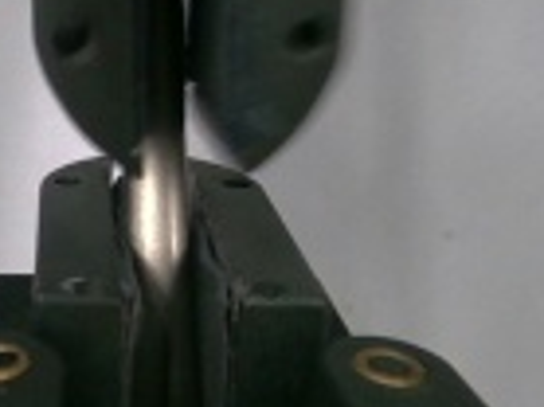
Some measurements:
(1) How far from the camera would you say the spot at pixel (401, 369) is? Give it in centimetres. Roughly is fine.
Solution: 7 centimetres
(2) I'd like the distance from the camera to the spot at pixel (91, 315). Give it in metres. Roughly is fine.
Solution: 0.07 metres
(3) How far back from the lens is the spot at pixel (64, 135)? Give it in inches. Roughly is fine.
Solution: 6 inches
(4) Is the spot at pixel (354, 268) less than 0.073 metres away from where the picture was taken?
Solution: No
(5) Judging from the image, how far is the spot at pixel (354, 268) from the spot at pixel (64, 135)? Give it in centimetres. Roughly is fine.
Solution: 5 centimetres
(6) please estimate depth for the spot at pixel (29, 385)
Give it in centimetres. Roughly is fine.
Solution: 6 centimetres
